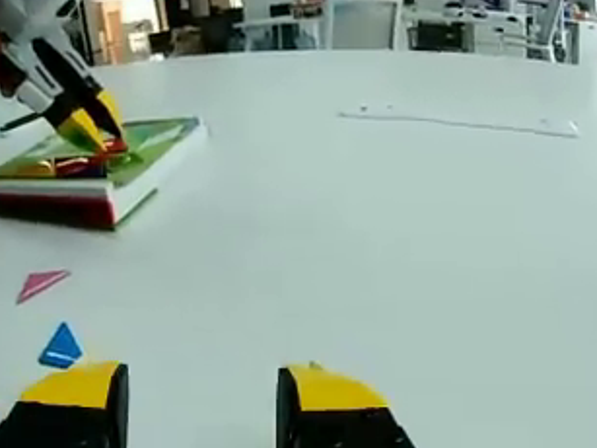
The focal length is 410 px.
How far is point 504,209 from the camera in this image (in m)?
0.28

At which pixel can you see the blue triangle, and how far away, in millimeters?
[61, 347], 174 millimeters

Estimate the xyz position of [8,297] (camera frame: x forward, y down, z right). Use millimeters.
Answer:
(204, 51, -173)

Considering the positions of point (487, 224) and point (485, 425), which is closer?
point (485, 425)

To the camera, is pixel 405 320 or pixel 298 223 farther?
pixel 298 223

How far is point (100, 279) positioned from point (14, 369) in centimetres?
8.2

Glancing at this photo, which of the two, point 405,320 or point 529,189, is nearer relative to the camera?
point 405,320

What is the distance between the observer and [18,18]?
254 millimetres

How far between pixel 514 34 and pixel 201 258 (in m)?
3.09

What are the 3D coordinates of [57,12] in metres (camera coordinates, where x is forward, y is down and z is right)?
(0.284, -0.189, -0.208)

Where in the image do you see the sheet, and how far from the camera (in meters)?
[154, 166], 0.325 meters

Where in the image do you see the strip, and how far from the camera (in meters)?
[459,123], 0.445 meters

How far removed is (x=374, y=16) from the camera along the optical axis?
192.8 centimetres

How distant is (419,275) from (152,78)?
84.3cm

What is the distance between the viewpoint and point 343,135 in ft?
1.41

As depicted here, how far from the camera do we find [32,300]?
0.20 metres

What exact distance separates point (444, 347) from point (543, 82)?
66.4 centimetres

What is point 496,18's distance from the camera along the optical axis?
252.1 cm

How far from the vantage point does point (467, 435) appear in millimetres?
135

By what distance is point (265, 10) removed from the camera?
15.876 feet
